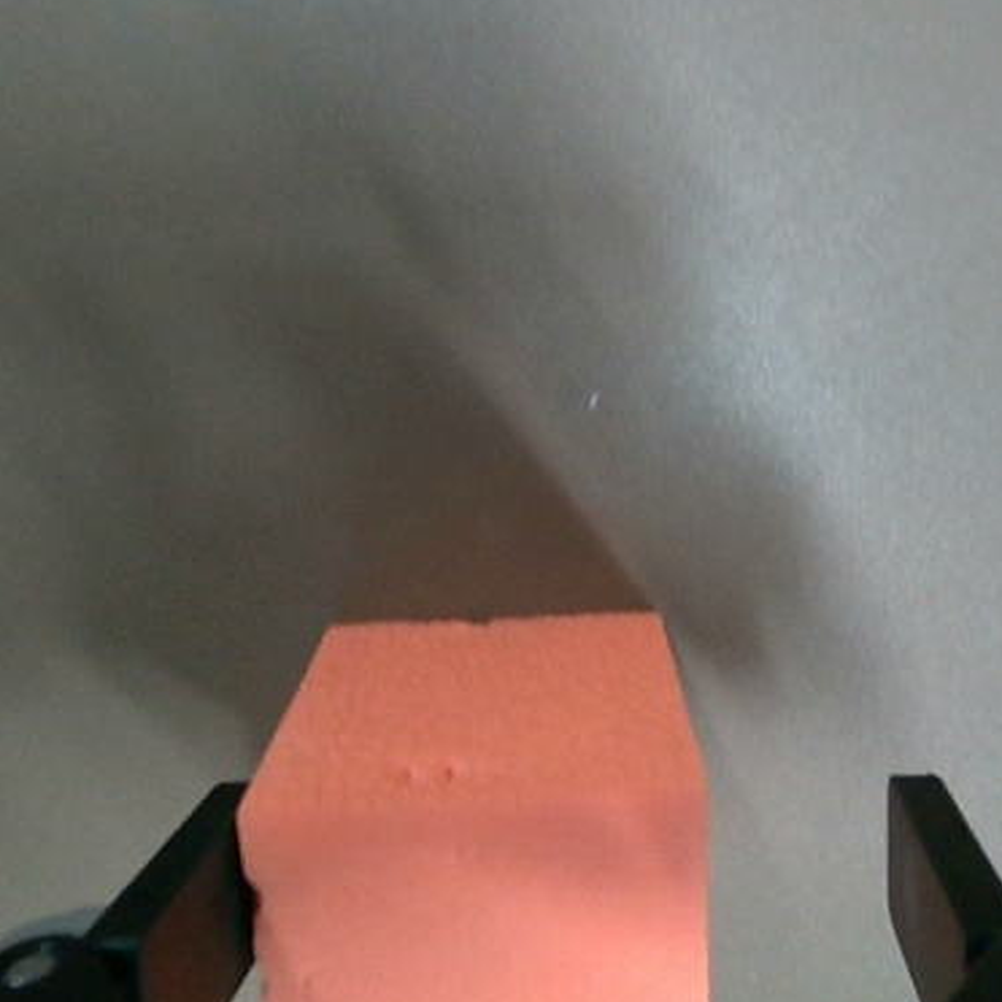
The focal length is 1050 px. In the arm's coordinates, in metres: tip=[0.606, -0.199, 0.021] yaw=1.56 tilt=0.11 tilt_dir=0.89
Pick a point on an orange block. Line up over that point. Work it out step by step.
Orange block: at (484, 830)
Where the gripper would land: (582, 795)
Gap right in the picture: about -0.012 m
Gap up in the picture: about 0.016 m, after correcting for the viewing angle (in raw pixels, the point is below the landing spot)
Picture right, in the arm's axes = (cos(yaw), sin(yaw)) = (cos(1.56), sin(1.56)) = (0.011, 1.000)
Picture up, in the arm's axes = (-sin(yaw), cos(yaw)) = (-1.000, 0.011)
Move = gap right * picture right + gap up * picture up = -0.012 * (0.011, 1.000) + 0.016 * (-1.000, 0.011) = (-0.016, -0.012) m
Target = tip + move = (0.606, -0.199) + (-0.016, -0.012) = (0.590, -0.211) m
Distance to move = sqrt((-0.016)^2 + (-0.012)^2) = 0.02000 m
Lined up already (within 0.02 m)? 0.02000 >= 0.02, so no
